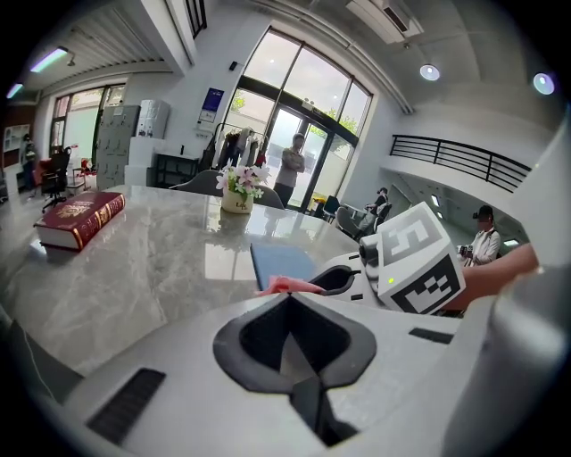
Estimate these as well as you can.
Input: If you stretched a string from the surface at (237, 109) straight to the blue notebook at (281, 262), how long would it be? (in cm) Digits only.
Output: 339.5
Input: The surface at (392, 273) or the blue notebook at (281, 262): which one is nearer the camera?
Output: surface at (392, 273)
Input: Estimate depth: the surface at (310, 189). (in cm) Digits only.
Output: 364.6
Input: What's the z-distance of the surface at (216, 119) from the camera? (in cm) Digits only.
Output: 201.3
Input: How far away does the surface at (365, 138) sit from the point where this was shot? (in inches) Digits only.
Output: 124.7
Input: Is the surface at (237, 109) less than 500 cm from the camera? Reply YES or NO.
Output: YES.
